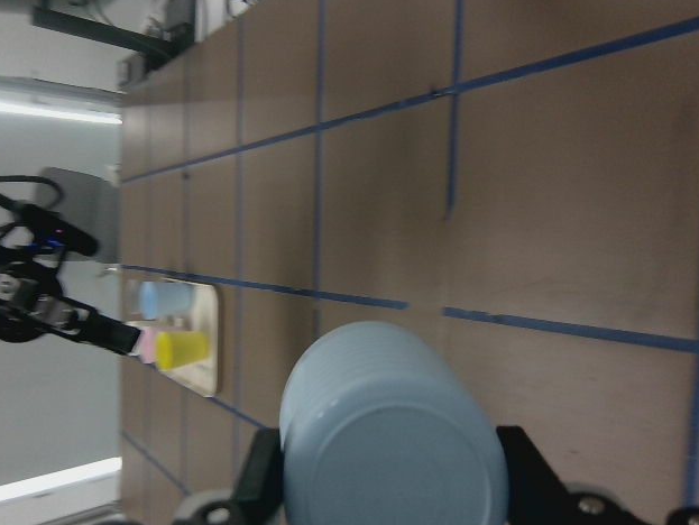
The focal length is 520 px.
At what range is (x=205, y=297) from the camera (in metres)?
1.034

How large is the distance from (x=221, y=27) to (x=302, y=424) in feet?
3.193

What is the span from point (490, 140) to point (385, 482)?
1.438 ft

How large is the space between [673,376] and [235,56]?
0.832m

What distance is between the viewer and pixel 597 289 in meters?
0.444

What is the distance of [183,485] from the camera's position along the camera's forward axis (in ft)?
3.762

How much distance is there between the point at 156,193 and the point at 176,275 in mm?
227

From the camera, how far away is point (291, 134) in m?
0.797

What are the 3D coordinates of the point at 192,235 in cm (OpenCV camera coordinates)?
(-32.8, -5.7, 109.0)

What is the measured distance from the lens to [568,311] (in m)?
0.464

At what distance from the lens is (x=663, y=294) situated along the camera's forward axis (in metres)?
0.404

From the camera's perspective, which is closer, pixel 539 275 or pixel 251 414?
pixel 539 275

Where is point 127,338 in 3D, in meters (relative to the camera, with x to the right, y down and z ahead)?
(-0.199, 0.068, 0.467)

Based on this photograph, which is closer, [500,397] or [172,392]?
[500,397]

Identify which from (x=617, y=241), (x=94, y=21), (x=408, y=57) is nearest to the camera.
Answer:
(x=617, y=241)

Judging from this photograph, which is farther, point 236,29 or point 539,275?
point 236,29

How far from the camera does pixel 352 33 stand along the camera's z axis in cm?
68.1

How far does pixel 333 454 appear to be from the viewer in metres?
0.147

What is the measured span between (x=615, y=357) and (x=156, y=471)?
1178 millimetres

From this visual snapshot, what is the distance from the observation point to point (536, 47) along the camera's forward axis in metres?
0.480

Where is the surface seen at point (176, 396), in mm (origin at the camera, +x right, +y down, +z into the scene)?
(-387, 301, 1168)

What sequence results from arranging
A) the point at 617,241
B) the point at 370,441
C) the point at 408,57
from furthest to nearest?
the point at 408,57, the point at 617,241, the point at 370,441

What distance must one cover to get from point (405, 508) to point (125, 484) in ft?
5.201
